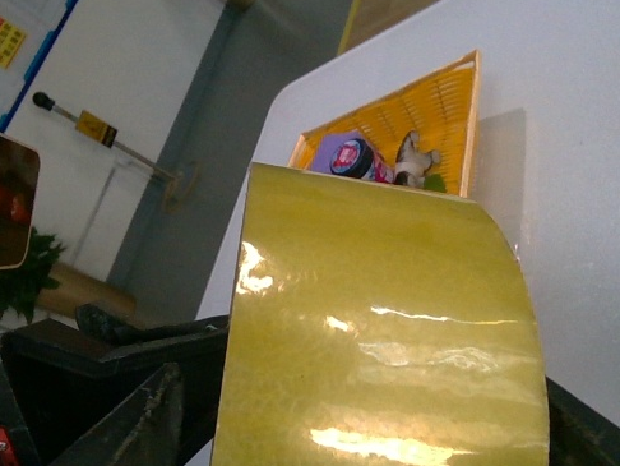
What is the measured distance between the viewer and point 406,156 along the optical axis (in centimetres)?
55.2

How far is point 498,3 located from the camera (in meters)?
0.628

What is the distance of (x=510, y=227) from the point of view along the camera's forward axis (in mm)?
467

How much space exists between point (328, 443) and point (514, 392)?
3.0cm

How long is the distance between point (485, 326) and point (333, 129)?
60.8 centimetres

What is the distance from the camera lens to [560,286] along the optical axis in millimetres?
409

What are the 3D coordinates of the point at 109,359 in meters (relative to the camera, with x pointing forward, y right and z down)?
(0.130, -0.053, 0.033)

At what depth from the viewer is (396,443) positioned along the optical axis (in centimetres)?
7.5

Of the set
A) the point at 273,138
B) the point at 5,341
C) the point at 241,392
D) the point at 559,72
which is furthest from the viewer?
the point at 273,138

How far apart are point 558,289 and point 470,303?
0.370 metres

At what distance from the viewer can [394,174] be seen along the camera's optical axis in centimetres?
56.7

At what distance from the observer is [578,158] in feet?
1.481

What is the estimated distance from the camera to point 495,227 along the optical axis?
0.332ft

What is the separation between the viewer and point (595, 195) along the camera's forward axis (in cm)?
42.5

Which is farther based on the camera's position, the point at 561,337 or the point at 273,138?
the point at 273,138

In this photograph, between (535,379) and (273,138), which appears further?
(273,138)

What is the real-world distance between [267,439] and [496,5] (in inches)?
26.49

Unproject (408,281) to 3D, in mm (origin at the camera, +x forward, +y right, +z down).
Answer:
(86, 17, 8)

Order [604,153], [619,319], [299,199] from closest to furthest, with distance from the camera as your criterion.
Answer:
1. [299,199]
2. [619,319]
3. [604,153]

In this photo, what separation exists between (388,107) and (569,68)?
0.191m

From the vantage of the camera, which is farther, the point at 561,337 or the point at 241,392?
the point at 561,337

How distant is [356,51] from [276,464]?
83.1cm

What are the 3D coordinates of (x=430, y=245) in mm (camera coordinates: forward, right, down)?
(92, 22, 2)
